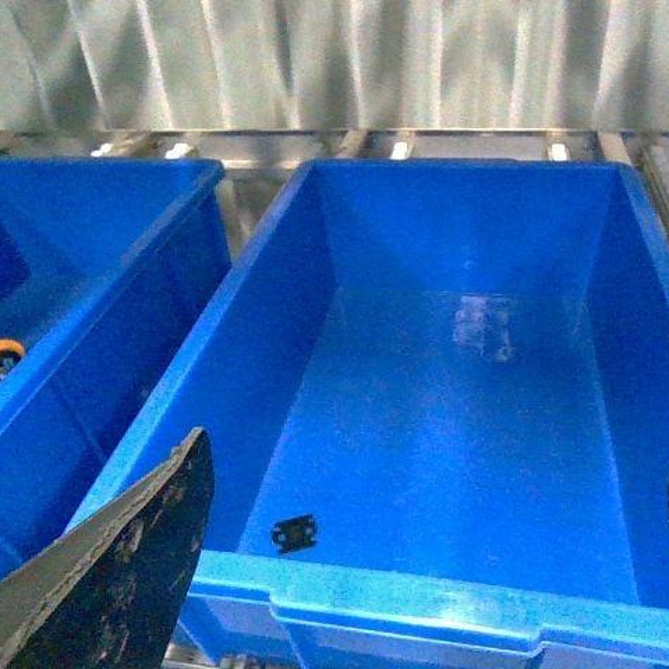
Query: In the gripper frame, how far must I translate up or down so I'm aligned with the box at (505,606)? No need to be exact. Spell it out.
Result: down by fifteen centimetres
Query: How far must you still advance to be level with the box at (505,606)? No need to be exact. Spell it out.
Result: seven centimetres
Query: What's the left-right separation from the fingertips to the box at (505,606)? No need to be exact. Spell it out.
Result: right by four centimetres
